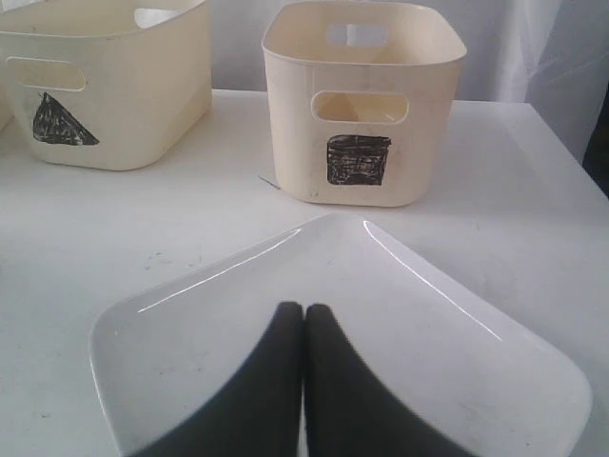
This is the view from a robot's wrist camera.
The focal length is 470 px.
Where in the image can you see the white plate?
381,315
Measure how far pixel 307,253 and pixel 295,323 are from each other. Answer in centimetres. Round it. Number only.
30
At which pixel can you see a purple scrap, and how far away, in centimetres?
Can't see any purple scrap
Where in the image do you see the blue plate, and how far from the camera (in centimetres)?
Not in frame
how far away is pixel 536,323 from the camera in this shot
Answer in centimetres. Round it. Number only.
34
